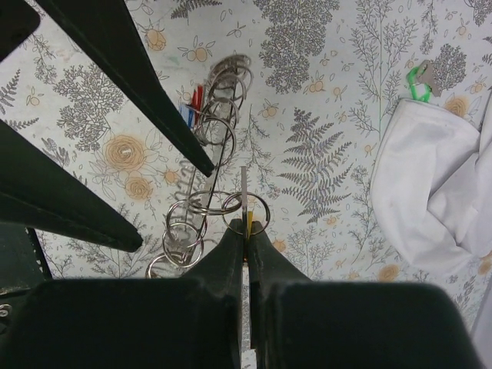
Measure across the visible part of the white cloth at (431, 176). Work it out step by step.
Actual span ≈ 22.9 cm
Endpoints: (431, 104), (431, 271)
Span in pixels = 271 - 104 = 167 px
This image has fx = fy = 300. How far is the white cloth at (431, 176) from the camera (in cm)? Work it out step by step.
Depth = focal length × actual span / span in pixels = 300 × 22.9 / 167 = 41.1 cm
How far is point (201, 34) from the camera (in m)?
0.29
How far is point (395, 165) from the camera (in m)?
0.39
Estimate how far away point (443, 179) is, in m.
0.43
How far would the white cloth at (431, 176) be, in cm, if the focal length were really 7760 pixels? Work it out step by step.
Depth = focal length × actual span / span in pixels = 7760 × 22.9 / 167 = 1064.1 cm
